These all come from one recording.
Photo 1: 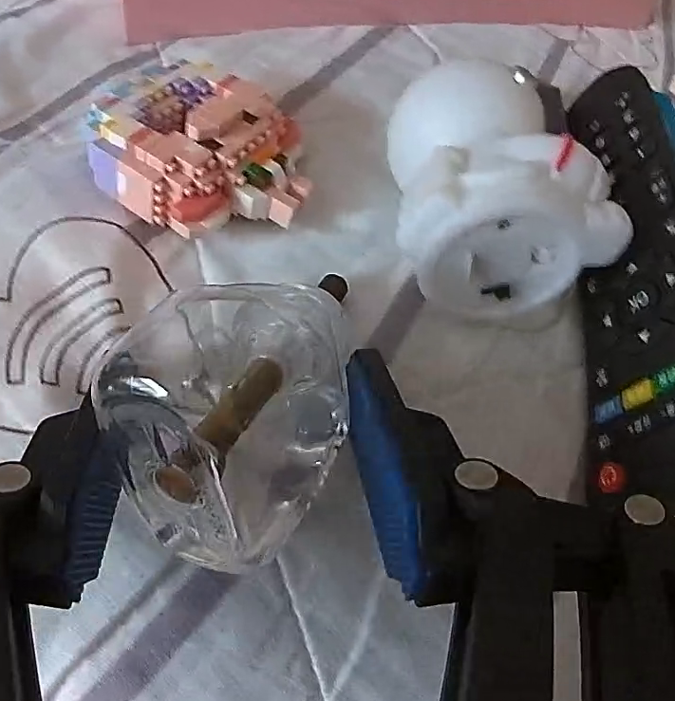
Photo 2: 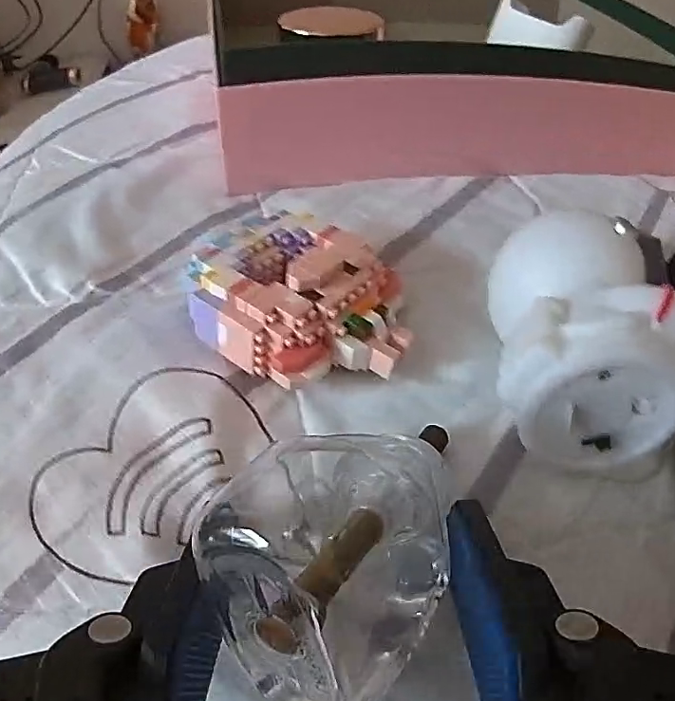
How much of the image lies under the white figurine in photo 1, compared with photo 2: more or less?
More.

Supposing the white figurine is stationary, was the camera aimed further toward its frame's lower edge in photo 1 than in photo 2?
Yes.

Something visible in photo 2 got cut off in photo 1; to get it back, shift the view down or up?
Up.

